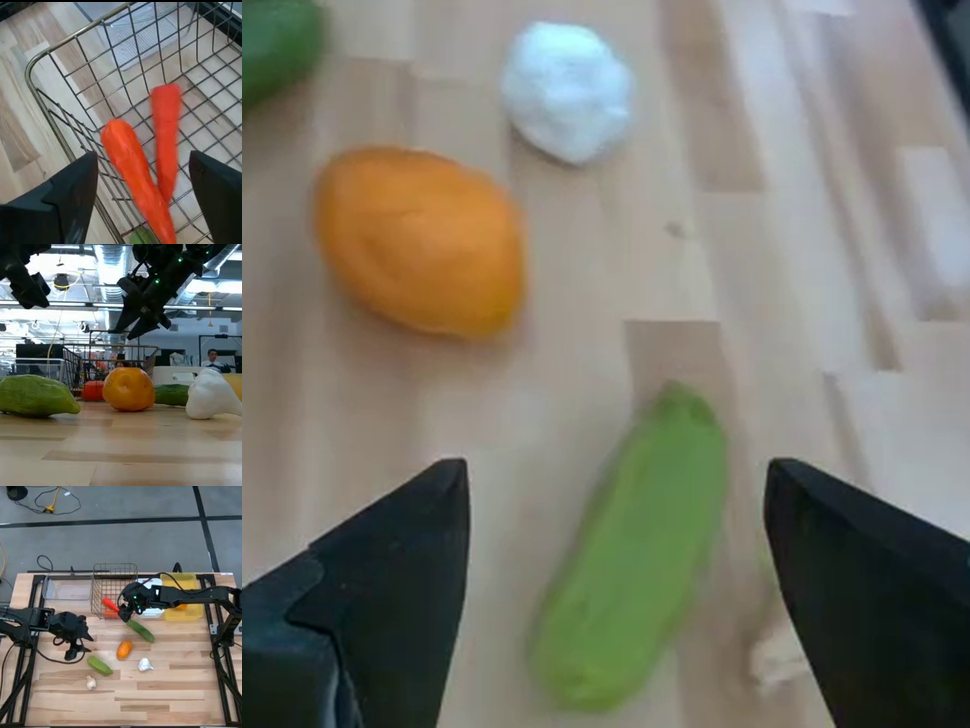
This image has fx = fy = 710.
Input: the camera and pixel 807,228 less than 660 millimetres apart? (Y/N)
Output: Y
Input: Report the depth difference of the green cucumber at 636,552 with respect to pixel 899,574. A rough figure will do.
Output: approx. 157 millimetres
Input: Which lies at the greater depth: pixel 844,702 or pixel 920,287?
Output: pixel 920,287
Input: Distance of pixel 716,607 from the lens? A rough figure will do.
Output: approx. 270 millimetres
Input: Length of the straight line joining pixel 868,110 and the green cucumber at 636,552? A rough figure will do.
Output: approx. 307 millimetres
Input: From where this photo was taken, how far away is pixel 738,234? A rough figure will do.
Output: approx. 349 millimetres
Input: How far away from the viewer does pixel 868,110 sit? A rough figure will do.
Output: approx. 413 millimetres
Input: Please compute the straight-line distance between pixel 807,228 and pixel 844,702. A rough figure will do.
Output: approx. 306 millimetres
